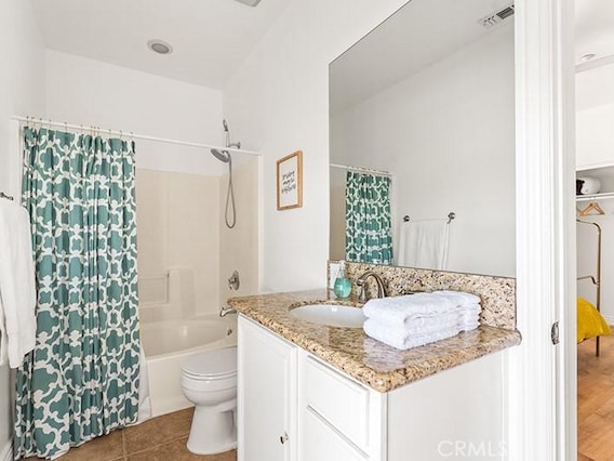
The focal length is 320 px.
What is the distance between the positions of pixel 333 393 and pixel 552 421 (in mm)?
649

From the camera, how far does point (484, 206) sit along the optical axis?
107cm

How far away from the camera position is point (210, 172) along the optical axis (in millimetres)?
3173

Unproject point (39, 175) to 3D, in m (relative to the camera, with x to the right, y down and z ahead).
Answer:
(-1.51, -0.31, 1.70)

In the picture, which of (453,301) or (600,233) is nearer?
(453,301)

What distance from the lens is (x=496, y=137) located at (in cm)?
105

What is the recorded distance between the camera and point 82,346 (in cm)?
181

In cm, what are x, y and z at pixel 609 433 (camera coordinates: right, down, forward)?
(171, 115, 188)

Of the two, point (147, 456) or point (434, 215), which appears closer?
point (434, 215)

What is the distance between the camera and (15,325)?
4.03 ft

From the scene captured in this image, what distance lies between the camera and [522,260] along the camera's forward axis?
94cm

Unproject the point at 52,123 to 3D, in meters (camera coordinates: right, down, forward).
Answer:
(-1.43, -0.60, 1.69)

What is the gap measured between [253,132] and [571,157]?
2044mm

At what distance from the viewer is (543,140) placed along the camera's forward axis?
0.92 metres

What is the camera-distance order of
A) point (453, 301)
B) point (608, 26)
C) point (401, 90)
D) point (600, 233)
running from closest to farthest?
point (453, 301) < point (401, 90) < point (608, 26) < point (600, 233)

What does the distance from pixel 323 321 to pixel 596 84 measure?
134 inches

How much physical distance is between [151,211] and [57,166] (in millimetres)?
1101

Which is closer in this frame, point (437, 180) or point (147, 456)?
point (437, 180)

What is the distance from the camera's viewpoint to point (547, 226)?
924mm

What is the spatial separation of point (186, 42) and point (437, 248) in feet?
7.88

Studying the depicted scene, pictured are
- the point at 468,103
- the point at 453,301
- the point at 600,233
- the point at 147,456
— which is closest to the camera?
the point at 453,301

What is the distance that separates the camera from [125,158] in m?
1.99

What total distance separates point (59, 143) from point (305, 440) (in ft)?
6.60
